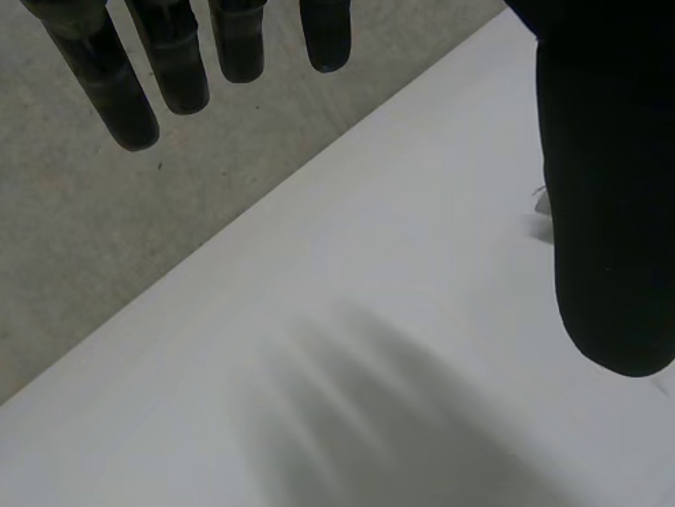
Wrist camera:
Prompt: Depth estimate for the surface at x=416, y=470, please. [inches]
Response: Approx. 8.4 in.

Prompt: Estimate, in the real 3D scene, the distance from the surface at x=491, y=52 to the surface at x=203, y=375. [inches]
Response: Approx. 18.1 in.

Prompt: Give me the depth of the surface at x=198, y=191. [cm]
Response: Approx. 62.1 cm.

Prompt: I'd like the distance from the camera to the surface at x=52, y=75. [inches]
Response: Approx. 21.2 in.

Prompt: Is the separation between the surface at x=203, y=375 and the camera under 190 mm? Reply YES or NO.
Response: NO.

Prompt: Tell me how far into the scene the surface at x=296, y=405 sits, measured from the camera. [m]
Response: Approx. 0.289 m.

